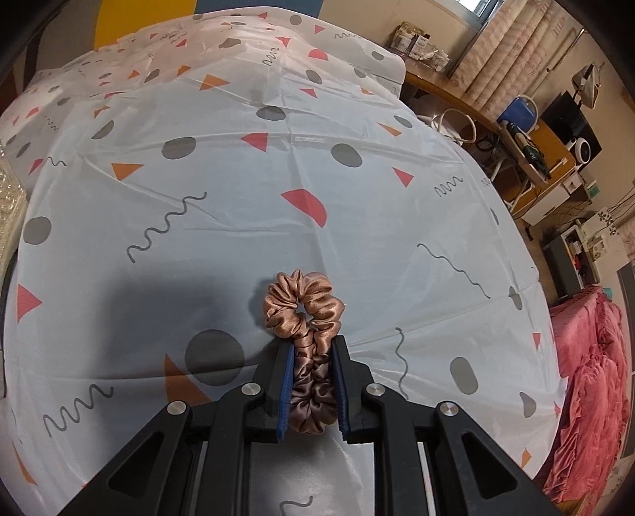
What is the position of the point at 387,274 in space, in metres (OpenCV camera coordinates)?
(0.053, -0.002, 0.165)

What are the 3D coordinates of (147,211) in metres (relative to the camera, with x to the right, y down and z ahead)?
(-0.113, -0.045, 0.136)

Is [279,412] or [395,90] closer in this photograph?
[279,412]

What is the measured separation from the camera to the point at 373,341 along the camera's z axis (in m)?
0.14

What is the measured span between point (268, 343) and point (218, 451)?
0.08m

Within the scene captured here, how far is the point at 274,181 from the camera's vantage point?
0.567 feet

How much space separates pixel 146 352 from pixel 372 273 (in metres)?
0.15

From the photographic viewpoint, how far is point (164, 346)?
10.9cm

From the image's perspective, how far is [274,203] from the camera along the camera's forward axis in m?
0.16

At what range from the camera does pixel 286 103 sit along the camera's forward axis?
222 mm

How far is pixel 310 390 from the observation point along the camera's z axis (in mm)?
98

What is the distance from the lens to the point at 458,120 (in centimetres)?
61.9

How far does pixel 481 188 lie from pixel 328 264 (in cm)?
29.1

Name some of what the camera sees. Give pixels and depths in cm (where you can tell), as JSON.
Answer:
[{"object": "cluttered desk", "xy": [559, 153]}, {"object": "tablecloth", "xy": [238, 199], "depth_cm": 15.8}, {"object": "pink bedspread", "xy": [591, 381]}, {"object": "copper satin scrunchie", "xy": [304, 308], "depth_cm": 12.7}]

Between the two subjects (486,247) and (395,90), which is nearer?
(486,247)

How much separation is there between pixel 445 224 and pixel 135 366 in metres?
0.27

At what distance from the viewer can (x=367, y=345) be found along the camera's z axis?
0.14m

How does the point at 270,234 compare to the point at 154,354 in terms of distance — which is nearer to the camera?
the point at 154,354
